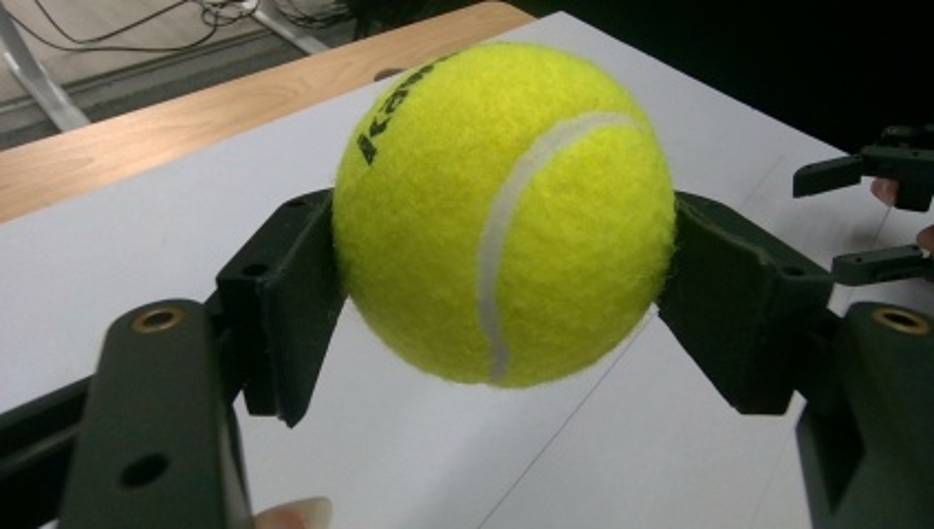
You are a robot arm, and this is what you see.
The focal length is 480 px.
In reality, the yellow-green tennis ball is 65 mm wide.
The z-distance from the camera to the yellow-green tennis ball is 77 mm.
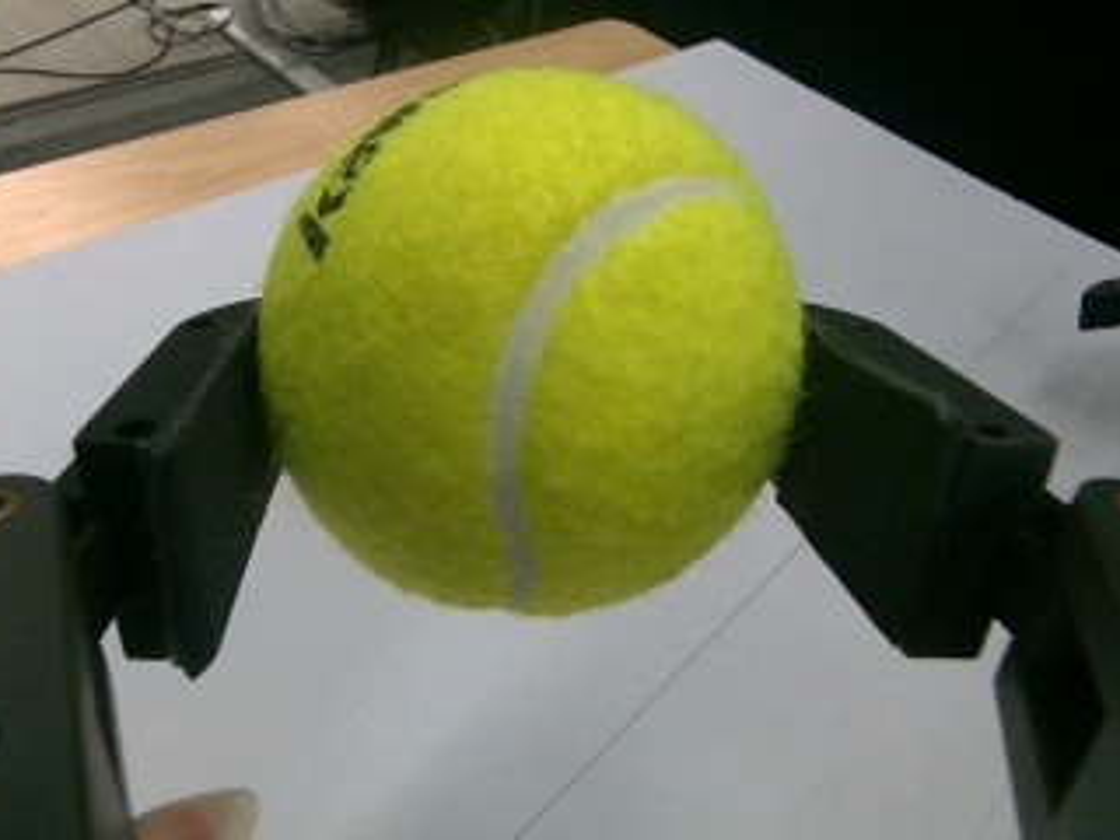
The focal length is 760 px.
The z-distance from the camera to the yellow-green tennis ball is 77 mm.
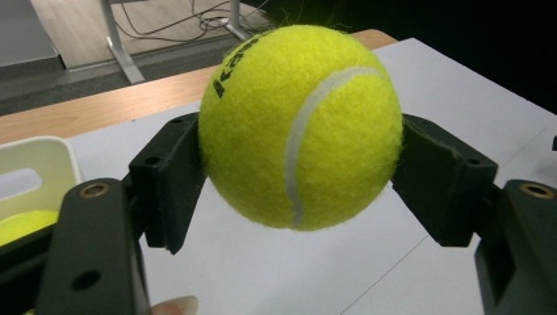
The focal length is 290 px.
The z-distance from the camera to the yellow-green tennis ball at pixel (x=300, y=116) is 78 mm.
